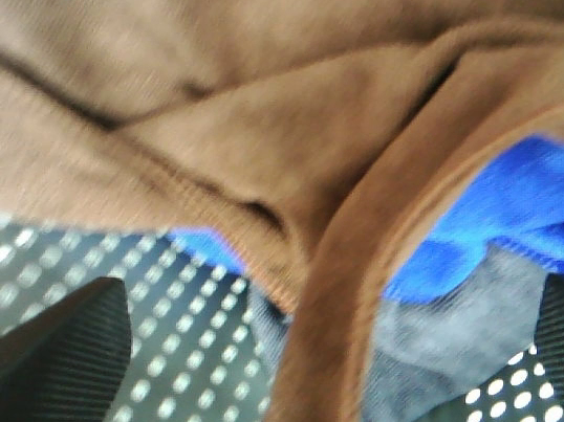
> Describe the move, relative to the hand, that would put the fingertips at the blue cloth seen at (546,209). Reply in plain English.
About 6.5 cm right, 0.8 cm up and 4.0 cm forward.
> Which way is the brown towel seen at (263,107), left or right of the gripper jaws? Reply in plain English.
Left for the brown towel seen at (263,107).
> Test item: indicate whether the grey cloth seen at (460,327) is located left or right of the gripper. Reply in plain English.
The answer is right.
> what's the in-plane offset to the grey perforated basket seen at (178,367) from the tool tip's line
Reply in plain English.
Move 5.6 cm left and 6.0 cm down to align with the grey perforated basket seen at (178,367).
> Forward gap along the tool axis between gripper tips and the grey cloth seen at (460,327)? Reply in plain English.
Approx. 5.9 cm.
